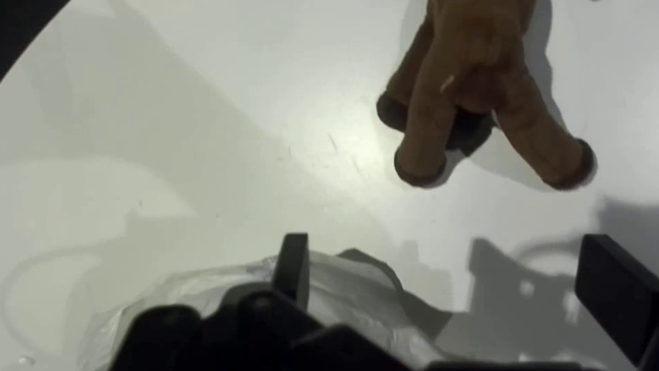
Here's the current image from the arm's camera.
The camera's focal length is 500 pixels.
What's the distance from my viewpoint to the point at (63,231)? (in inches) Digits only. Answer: 16.4
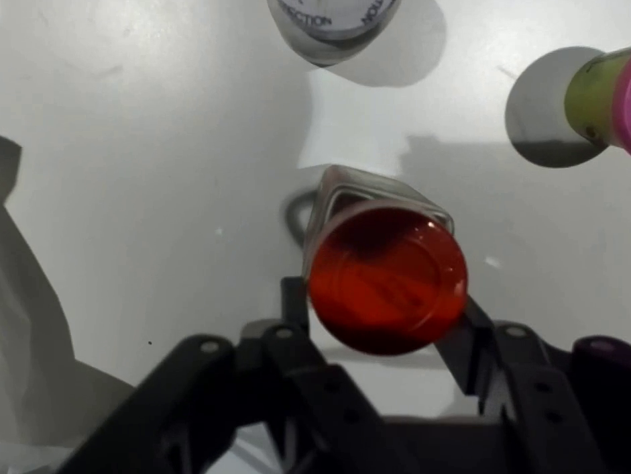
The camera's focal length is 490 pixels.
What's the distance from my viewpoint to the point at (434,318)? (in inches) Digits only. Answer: 5.5
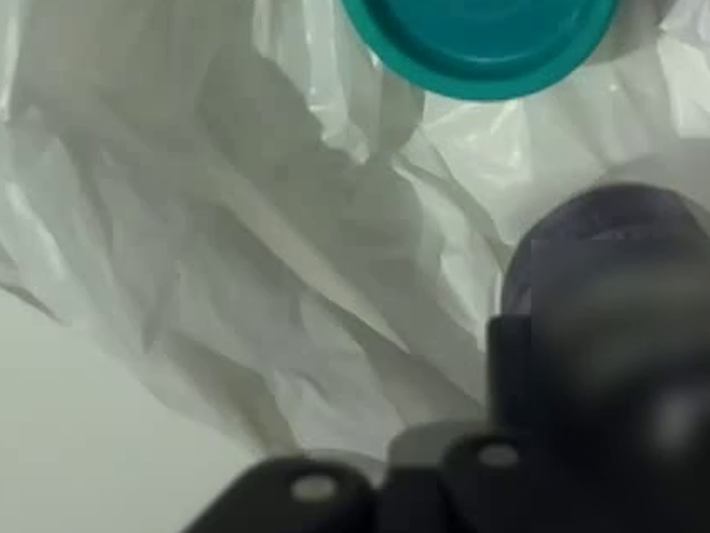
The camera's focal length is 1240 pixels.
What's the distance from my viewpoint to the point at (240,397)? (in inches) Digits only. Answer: 8.9
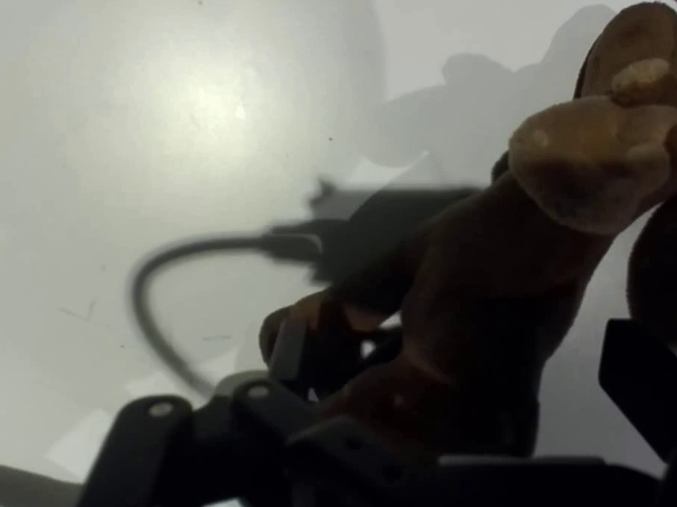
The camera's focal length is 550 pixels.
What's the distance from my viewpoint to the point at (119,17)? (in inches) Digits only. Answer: 8.3
